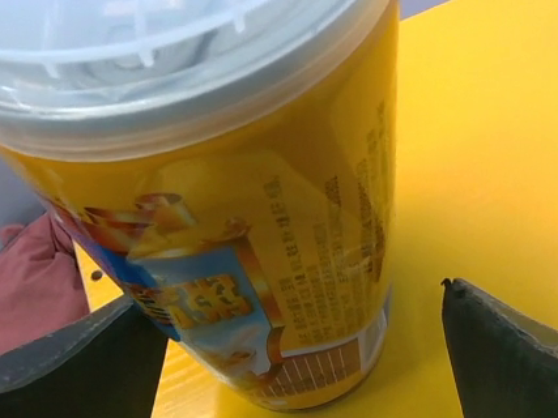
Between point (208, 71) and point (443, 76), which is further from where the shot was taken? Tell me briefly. That's point (443, 76).
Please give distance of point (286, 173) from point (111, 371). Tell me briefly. 0.064 m or so.
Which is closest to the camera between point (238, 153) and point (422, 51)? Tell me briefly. Going with point (238, 153).
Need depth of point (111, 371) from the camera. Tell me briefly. I'd estimate 0.106 m.
